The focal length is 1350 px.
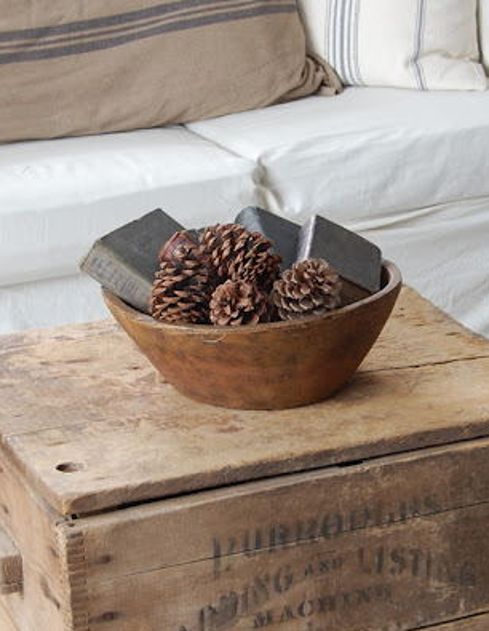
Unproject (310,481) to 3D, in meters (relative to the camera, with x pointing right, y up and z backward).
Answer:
(0.06, -0.14, -1.18)

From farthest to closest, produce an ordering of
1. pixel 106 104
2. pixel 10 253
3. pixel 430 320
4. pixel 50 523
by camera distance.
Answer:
pixel 106 104, pixel 10 253, pixel 430 320, pixel 50 523

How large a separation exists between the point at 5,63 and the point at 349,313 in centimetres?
123

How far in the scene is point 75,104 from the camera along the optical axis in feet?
7.49

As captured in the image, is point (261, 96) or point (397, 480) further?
point (261, 96)

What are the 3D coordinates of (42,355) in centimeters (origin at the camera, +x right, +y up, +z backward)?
(-21, -4, -141)

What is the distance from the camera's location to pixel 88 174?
80.8 inches

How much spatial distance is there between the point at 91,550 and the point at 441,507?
32 centimetres

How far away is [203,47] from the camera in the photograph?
2.35 metres

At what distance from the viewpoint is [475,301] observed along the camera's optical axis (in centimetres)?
235

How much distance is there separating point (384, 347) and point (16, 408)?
1.25ft

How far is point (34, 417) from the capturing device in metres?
1.27

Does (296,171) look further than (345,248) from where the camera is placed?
Yes

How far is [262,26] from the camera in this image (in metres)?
2.40

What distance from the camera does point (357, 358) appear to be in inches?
49.1

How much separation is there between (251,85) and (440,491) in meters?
1.30

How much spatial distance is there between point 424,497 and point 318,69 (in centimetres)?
141

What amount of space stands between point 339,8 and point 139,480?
59.1 inches

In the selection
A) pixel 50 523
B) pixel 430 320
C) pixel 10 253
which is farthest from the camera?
pixel 10 253

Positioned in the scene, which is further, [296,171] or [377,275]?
[296,171]

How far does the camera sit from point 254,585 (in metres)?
1.19

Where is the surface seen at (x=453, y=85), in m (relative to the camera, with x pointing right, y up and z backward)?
(0.37, 0.41, -2.37)

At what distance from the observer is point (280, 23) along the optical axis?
2422 mm
